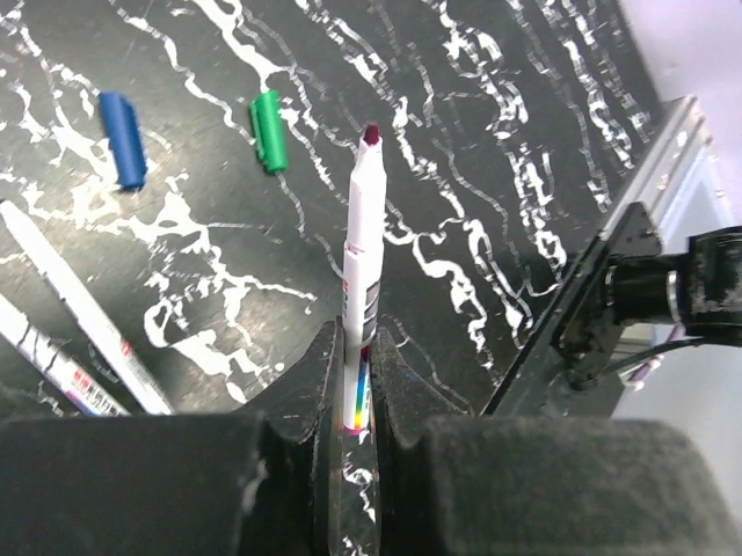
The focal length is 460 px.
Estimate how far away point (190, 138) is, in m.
0.23
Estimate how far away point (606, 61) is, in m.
0.45
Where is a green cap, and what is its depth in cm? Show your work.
Pixel: (263, 109)
Opposite edges: (262, 94), (275, 172)
Apparent size = √((275 - 262)² + (172 - 94)²) = 79 px
Real size ≈ 4.1 cm
Depth = focal length · real size / apparent size = 460 · 4.1 / 79 = 23.9 cm
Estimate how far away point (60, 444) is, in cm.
3.3
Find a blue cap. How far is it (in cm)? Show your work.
Pixel: (119, 118)
Opposite edges: (112, 92), (136, 187)
Apparent size = √((136 - 112)² + (187 - 92)²) = 98 px
Real size ≈ 4.3 cm
Depth = focal length · real size / apparent size = 460 · 4.3 / 98 = 20.2 cm
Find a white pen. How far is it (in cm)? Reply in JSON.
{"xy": [364, 242], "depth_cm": 10.9}
